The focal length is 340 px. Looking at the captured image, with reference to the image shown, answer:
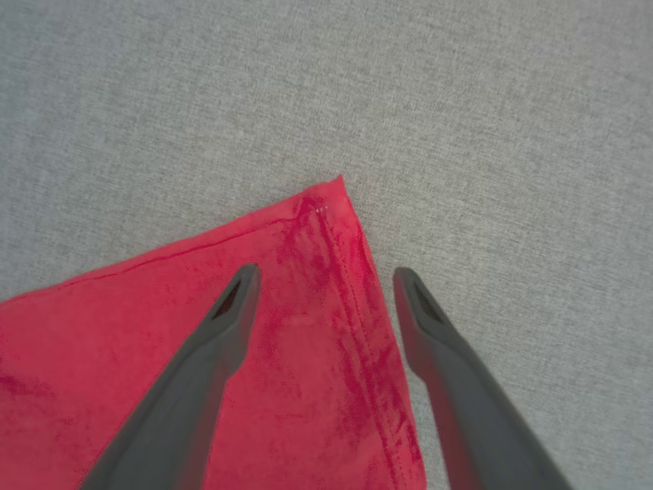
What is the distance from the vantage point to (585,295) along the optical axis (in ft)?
0.499

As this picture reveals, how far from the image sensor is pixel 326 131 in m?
0.143

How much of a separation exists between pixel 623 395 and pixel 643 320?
36mm

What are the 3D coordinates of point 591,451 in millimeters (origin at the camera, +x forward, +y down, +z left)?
(158, 98, -125)

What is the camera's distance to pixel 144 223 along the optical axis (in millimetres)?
143

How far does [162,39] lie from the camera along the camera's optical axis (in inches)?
5.57

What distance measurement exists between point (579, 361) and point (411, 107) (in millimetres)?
137

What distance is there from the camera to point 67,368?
143 millimetres

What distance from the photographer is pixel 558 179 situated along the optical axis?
149 millimetres

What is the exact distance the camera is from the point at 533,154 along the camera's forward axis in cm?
14.8

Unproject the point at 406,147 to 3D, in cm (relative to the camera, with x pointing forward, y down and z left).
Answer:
(14.5, -4.2, -3.4)

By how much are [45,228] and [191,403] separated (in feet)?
0.440

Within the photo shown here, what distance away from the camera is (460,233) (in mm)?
148

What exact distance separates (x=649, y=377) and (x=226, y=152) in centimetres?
22.0

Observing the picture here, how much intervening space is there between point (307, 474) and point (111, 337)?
108 millimetres

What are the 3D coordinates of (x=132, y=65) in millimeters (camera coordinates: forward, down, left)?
(141, -79, 86)

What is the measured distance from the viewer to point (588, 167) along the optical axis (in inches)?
5.88

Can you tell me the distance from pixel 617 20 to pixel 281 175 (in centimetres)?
16.8
